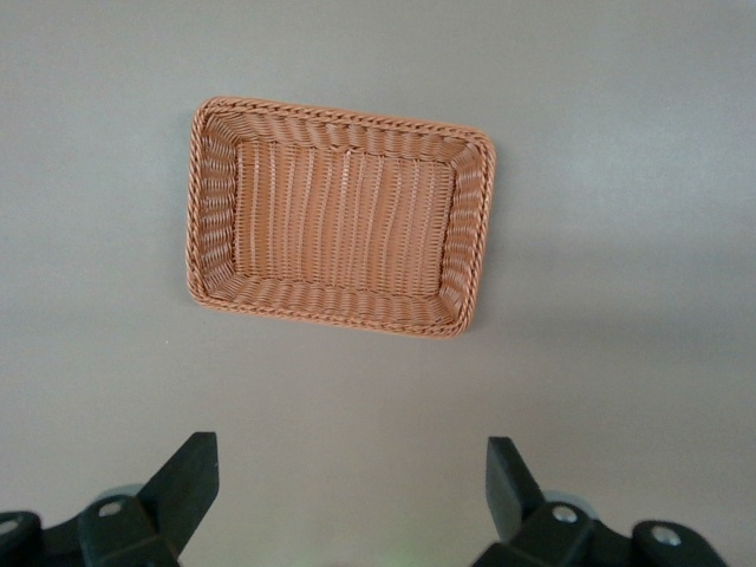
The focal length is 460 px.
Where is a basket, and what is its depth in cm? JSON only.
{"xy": [339, 217], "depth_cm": 58.5}
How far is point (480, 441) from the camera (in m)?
0.64
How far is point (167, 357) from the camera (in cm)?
62.6
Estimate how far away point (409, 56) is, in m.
0.55
